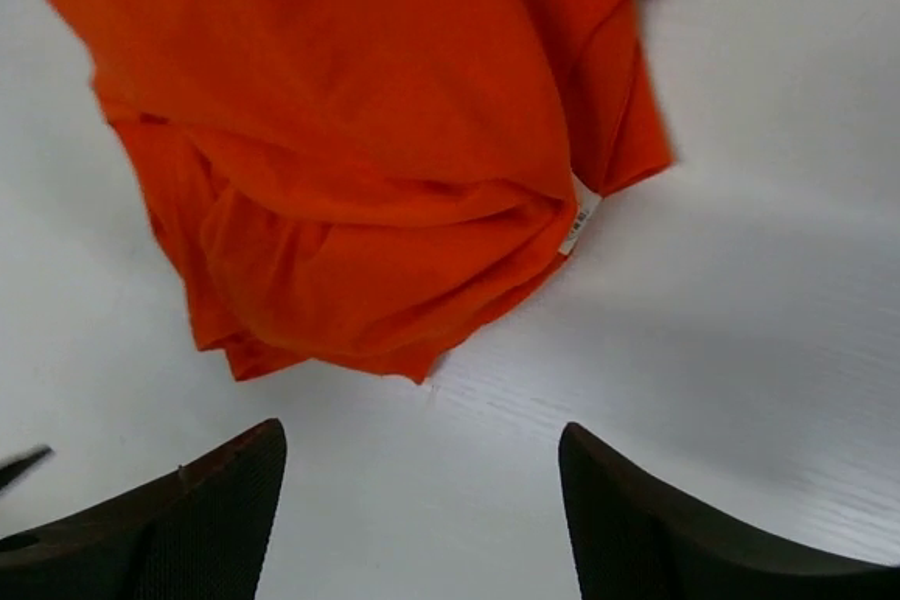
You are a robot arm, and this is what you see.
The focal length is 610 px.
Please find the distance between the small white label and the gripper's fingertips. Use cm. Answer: 11.2 centimeters.
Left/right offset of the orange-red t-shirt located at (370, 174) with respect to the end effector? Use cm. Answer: Left: 2.2 centimeters.
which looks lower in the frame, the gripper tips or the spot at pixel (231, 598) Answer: The spot at pixel (231, 598).
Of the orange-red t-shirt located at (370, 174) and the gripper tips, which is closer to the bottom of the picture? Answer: The gripper tips.
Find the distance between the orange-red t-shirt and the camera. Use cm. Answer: 22.5 centimeters.
